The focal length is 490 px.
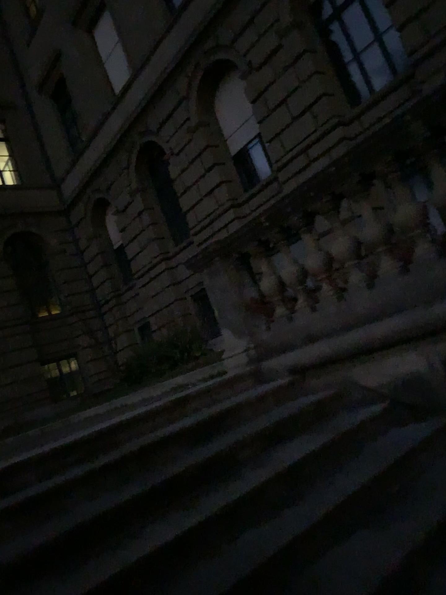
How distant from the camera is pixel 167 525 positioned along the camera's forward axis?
2.00m

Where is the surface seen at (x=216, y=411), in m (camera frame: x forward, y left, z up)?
(3.11, 0.04, -0.76)

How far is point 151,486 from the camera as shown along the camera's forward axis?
2330 millimetres

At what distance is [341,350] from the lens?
10.4 feet

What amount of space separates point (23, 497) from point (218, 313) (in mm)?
2296

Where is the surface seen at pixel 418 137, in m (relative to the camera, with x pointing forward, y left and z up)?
(2.79, -1.11, 0.87)

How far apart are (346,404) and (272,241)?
1.39 metres

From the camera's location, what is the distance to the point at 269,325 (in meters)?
3.95

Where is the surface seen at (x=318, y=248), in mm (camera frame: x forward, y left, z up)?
(3535, -692, 304)

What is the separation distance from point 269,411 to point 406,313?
1019 mm

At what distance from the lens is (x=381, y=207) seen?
3.12 meters

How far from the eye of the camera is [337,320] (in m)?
3.44

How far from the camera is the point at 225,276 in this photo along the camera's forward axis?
4195mm

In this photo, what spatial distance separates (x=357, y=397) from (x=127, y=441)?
4.77 ft

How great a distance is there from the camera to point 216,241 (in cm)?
410

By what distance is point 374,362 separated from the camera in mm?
3109
